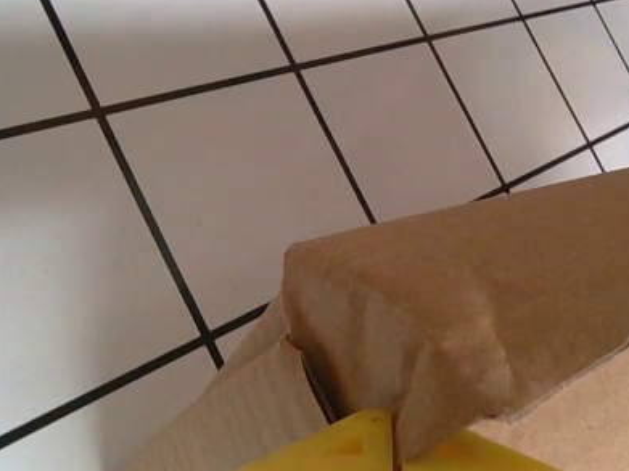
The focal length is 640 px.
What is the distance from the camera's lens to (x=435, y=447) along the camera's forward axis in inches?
3.08

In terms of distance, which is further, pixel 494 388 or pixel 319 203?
pixel 319 203

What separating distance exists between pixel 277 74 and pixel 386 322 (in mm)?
238

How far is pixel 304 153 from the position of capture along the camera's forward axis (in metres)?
0.303

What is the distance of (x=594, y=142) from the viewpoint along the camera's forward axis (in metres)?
0.422

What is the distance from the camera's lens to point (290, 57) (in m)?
0.317

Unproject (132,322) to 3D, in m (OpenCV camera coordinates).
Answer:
(-0.067, 0.032, 0.244)

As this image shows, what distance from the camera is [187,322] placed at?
253mm

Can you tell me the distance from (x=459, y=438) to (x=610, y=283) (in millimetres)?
42

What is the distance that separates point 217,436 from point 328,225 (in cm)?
16.2

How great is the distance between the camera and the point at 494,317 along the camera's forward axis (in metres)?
0.090

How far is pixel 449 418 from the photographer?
7.6cm

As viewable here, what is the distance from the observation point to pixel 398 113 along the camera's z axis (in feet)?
1.115

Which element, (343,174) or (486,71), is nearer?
(343,174)

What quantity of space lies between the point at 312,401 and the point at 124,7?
229mm

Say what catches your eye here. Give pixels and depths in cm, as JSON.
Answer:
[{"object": "box", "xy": [592, 294], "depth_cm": 10.0}]

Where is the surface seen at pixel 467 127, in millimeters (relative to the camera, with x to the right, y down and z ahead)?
(89, -63, 363)

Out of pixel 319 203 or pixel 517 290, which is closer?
pixel 517 290
